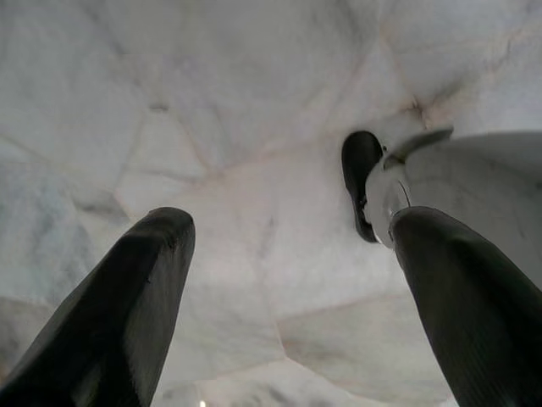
The range from the camera to point (207, 93) is 59.7 centimeters.
The range from the camera to point (173, 191) is 64.5 centimeters.
The range from the camera to point (412, 392) is 66.0 centimeters.
The range from the camera to point (158, 166) is 63.7 centimeters.
The range from the camera to point (452, 267) is 7.3 centimeters.
The range from the camera to point (480, 257) is 6.9 centimeters.
From the viewpoint of this photo, point (272, 359) is 69.8 centimeters away.
